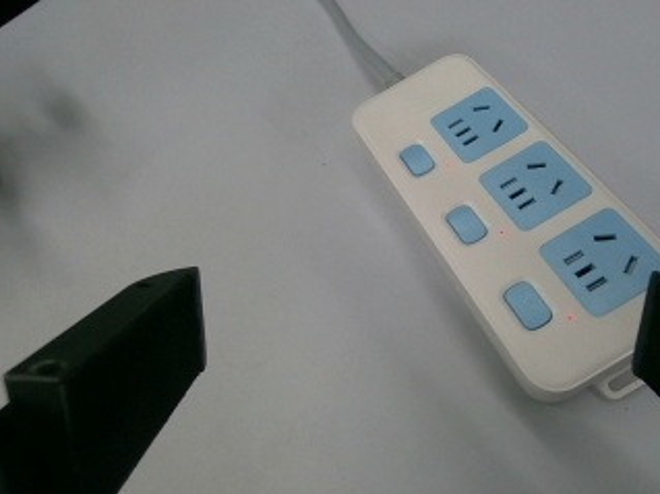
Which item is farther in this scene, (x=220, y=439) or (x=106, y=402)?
(x=220, y=439)

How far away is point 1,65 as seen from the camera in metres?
0.441

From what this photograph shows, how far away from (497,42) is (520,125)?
8.9 cm

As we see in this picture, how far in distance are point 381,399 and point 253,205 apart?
13.1cm

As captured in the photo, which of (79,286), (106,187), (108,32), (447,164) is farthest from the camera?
(108,32)

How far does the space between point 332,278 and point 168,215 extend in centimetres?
11.9

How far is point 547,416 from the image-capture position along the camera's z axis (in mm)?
161

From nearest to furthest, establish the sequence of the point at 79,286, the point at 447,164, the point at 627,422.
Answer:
the point at 627,422 → the point at 447,164 → the point at 79,286

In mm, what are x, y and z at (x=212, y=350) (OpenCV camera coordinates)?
(-57, 51, 227)

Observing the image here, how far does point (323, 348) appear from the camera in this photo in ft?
0.677

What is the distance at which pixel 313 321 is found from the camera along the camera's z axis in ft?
0.703

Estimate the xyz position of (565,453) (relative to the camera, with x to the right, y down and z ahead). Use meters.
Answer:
(0.085, 0.075, 0.154)

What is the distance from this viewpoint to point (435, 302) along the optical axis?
0.196 m

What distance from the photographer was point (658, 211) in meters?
0.185

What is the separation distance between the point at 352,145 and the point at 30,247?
0.737 ft

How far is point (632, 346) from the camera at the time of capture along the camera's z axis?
0.468ft

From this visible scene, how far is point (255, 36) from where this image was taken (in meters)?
0.330

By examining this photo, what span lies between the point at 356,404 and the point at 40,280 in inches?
8.74

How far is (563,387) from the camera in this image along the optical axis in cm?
14.4

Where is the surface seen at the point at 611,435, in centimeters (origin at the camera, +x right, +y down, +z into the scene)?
(10.1, 6.8, 15.1)

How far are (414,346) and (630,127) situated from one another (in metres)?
0.151

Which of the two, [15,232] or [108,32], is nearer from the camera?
[15,232]

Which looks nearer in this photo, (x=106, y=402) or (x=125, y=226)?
(x=106, y=402)
